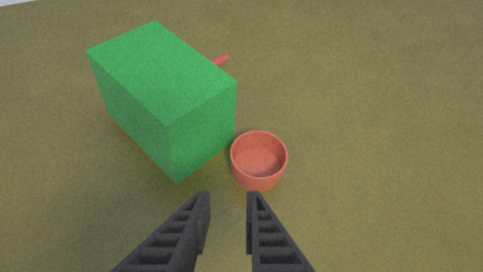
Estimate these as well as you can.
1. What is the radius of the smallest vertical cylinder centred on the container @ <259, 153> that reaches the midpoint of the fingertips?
0.092 m
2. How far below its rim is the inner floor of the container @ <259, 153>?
0.022 m
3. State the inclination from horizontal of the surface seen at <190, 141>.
90 deg
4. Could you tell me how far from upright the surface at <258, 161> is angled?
90 deg
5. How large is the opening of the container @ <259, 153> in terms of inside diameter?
0.046 m
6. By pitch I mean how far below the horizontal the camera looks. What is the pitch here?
53 deg
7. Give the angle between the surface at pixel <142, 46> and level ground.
0 deg
